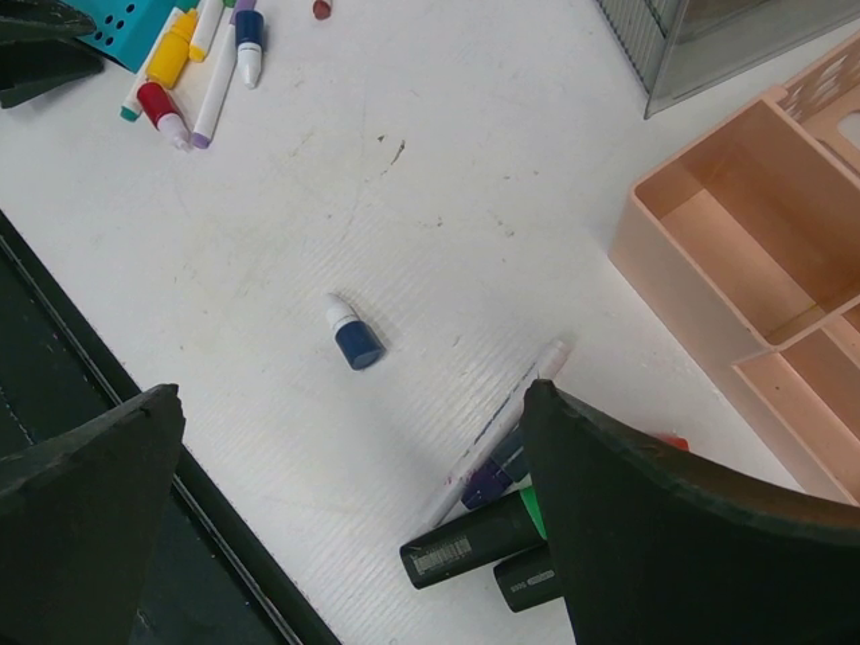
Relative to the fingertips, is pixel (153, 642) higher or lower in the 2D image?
Lower
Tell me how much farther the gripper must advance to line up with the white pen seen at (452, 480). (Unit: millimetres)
About 56 mm
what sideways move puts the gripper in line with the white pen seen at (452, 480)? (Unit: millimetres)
Right 54 mm
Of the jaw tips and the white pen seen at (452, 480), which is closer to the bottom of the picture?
The white pen seen at (452, 480)
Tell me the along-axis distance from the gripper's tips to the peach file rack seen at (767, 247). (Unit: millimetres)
About 136 mm
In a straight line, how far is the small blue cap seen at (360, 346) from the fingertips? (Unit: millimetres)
About 183 mm
